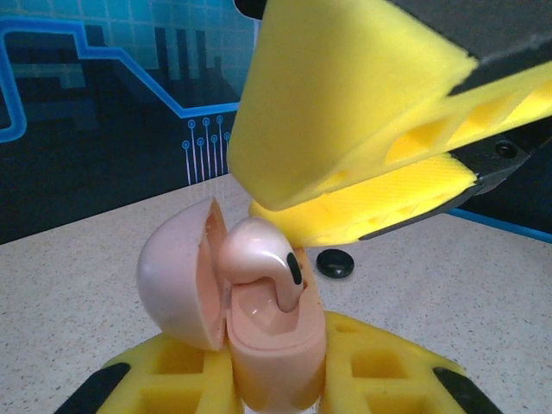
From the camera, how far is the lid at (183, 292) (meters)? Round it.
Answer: 0.06m
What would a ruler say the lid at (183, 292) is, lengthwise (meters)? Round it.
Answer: 0.03m
